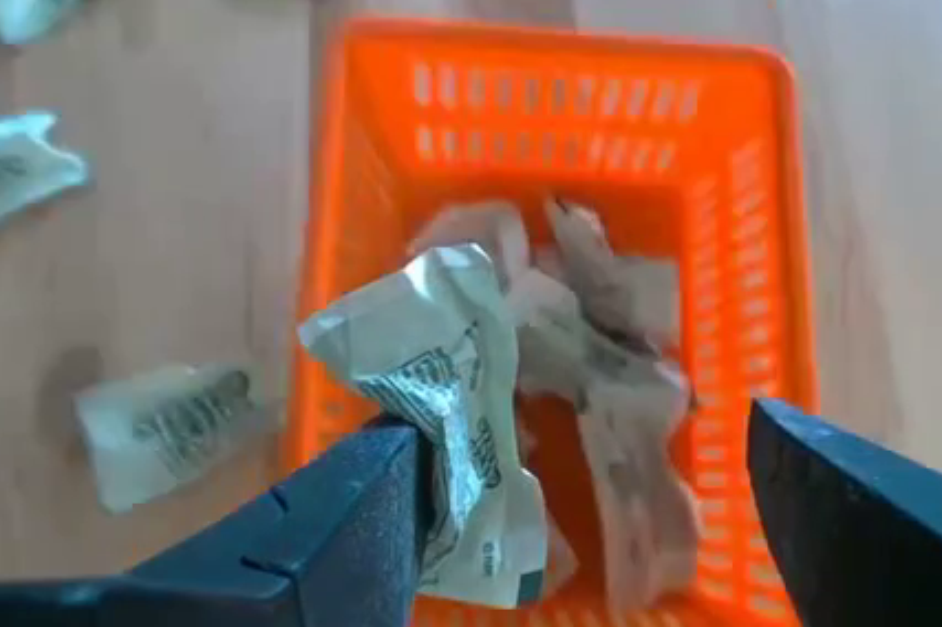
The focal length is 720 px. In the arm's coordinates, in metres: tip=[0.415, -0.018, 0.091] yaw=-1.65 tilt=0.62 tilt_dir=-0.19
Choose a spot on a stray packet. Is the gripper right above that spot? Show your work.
Stray packet: pixel (411, 336)
Where the gripper would land: (540, 459)
Offset right in the image: about -0.028 m
Offset up in the image: about 0.011 m
Image right, in the arm's axes = (cos(yaw), sin(yaw)) = (cos(-1.65), sin(-1.65)) = (-0.079, -0.997)
Image up, in the arm's axes = (-sin(yaw), cos(yaw)) = (0.997, -0.079)
Move = offset right * image right + offset up * image up = -0.028 * (-0.079, -0.997) + 0.011 * (0.997, -0.079) = (0.013, 0.027) m
New position = tip + move = (0.415, -0.018) + (0.013, 0.027) = (0.428, 0.009) m
Length of the move = sqrt(0.013^2 + 0.027^2) = 0.030 m
Lined up (within 0.02 m)? 0.030 >= 0.02, so no
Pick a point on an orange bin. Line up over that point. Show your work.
Orange bin: pixel (640, 126)
Where the gripper would land: (540, 459)
Offset right in the image: about 0.025 m
Offset up in the image: about 0.090 m
Image right, in the arm's axes = (cos(yaw), sin(yaw)) = (cos(-1.65), sin(-1.65)) = (-0.079, -0.997)
Image up, in the arm's axes = (-sin(yaw), cos(yaw)) = (0.997, -0.079)
Move = offset right * image right + offset up * image up = 0.025 * (-0.079, -0.997) + 0.090 * (0.997, -0.079) = (0.088, -0.032) m
New position = tip + move = (0.415, -0.018) + (0.088, -0.032) = (0.503, -0.050) m
Length of the move = sqrt(0.088^2 + (-0.032)^2) = 0.094 m
Lined up already (within 0.02 m)? 0.094 >= 0.02, so no
